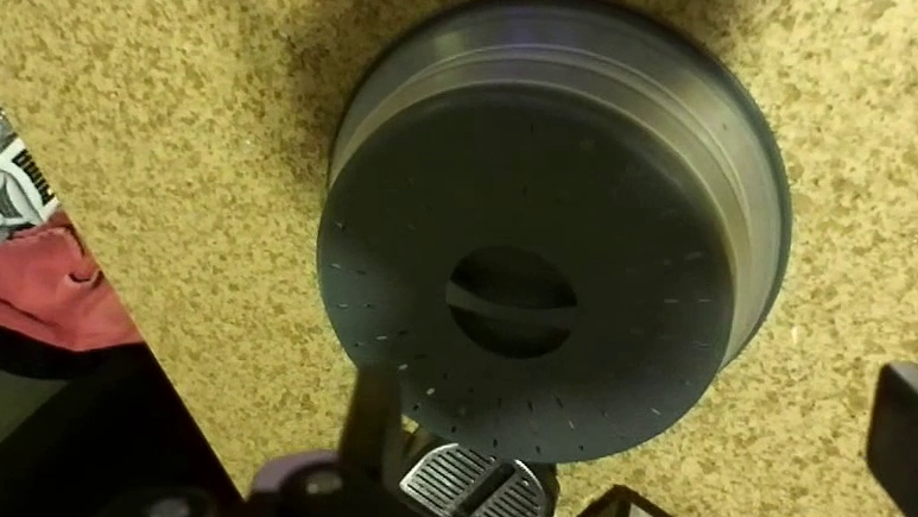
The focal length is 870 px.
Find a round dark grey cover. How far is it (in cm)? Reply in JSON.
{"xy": [535, 157], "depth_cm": 38.4}
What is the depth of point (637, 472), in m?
0.580
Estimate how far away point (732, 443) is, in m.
0.546
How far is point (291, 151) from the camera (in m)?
0.516
